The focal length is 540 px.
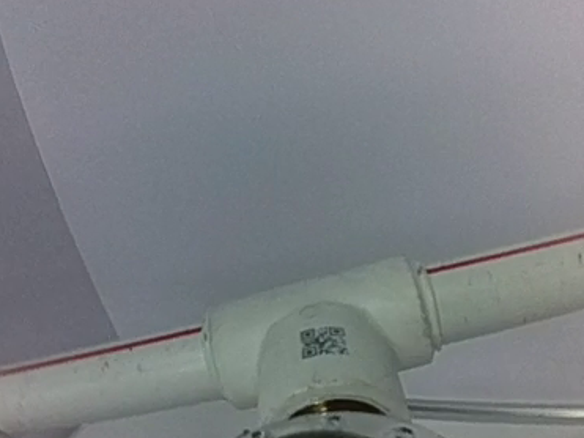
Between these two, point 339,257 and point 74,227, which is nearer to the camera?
point 339,257

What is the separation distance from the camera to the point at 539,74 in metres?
0.46

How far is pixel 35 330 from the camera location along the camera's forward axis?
76.8 centimetres

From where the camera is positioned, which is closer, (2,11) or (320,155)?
(320,155)

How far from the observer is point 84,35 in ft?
2.19

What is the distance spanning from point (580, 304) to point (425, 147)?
40.9 cm

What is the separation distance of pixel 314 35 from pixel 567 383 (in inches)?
19.55

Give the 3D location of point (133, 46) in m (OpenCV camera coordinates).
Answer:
(-0.201, -0.217, 0.641)

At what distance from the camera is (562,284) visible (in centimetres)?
14.5

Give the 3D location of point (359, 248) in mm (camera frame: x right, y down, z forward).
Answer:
(78, 34, 625)

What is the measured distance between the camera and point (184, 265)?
29.94 inches

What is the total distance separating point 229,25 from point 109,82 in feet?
0.67

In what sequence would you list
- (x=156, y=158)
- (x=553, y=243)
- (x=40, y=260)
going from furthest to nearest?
(x=40, y=260)
(x=156, y=158)
(x=553, y=243)

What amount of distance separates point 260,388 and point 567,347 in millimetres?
540

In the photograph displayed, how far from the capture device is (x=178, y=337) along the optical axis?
0.527 feet

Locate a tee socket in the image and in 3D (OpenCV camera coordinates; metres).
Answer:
(320, 339), at (0.007, 0.031, 0.135)

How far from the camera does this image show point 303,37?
0.55 metres

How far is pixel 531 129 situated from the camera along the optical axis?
0.48 m
